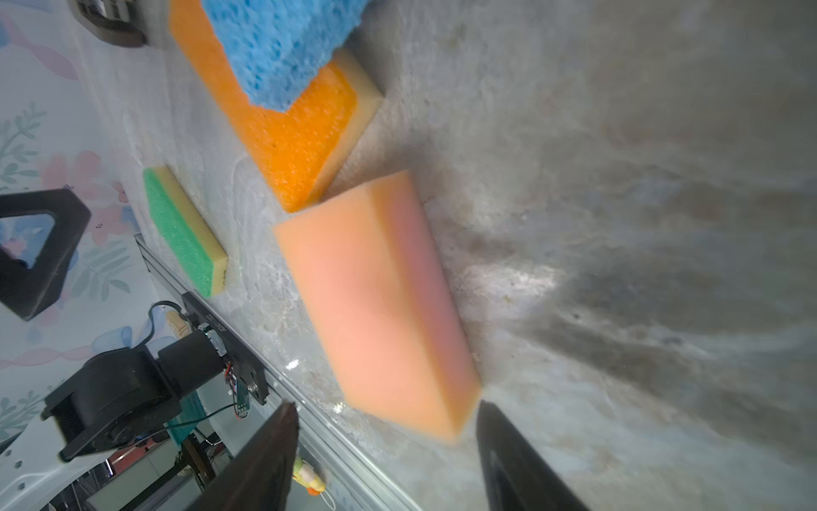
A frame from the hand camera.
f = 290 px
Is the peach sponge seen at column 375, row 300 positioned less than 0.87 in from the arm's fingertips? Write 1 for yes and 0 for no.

0

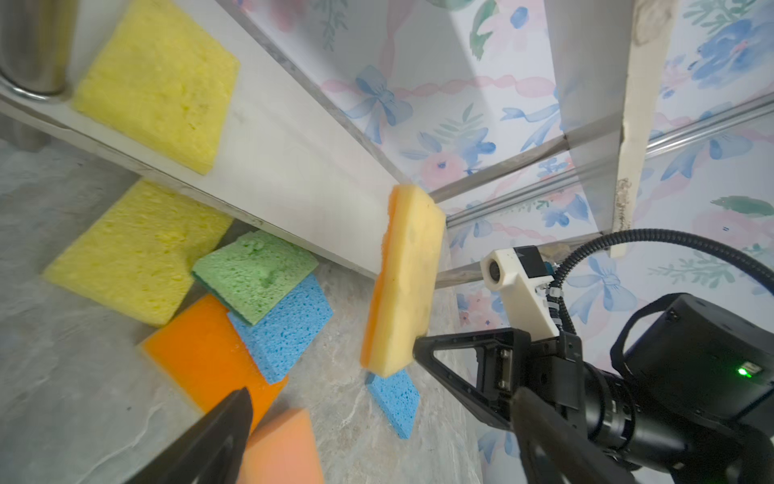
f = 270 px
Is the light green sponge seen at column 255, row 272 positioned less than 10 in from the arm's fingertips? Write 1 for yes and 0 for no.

1

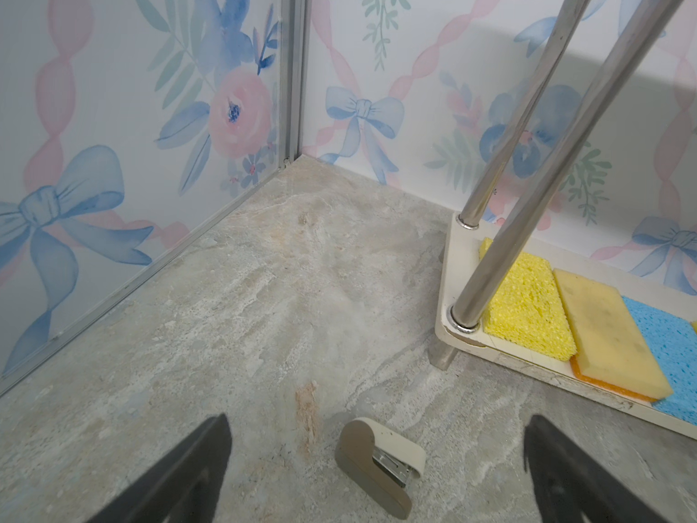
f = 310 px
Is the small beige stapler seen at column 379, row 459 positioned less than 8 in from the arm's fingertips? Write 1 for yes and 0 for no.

1

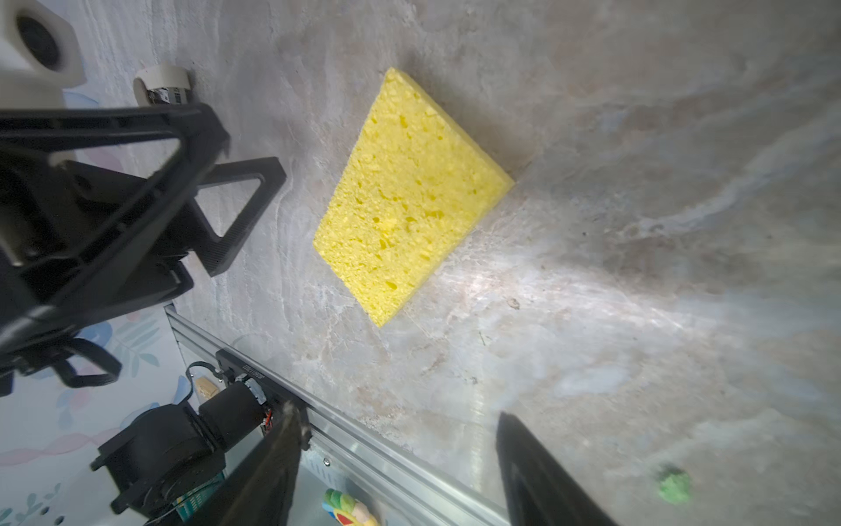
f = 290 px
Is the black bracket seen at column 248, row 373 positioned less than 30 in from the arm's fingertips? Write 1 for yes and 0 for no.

1

